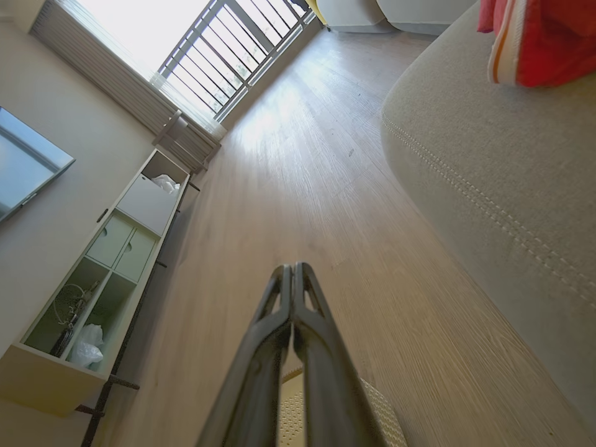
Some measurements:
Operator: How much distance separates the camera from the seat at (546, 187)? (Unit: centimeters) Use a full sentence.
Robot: The range from the camera to the seat at (546, 187) is 19.5 centimeters.
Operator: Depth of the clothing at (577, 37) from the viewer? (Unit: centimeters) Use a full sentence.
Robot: From where the picture was taken, the clothing at (577, 37) is about 18.5 centimeters away.
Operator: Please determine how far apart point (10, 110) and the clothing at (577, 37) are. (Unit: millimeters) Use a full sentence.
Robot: The straight-line distance between point (10, 110) and the clothing at (577, 37) is 3056 millimeters.
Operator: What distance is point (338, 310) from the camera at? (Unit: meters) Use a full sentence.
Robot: Point (338, 310) is at a depth of 0.750 meters.
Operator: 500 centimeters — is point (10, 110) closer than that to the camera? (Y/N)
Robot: Y
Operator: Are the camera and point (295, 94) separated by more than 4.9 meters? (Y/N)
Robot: N
